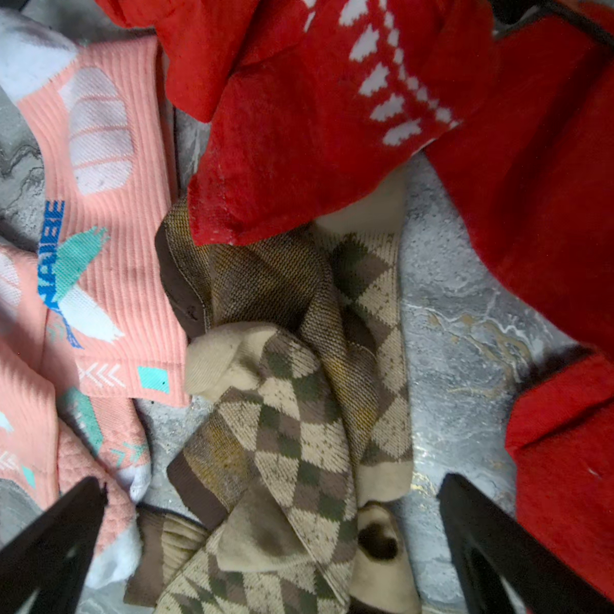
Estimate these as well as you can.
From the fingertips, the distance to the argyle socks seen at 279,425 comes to 78 millimetres.
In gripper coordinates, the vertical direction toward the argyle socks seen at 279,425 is down.
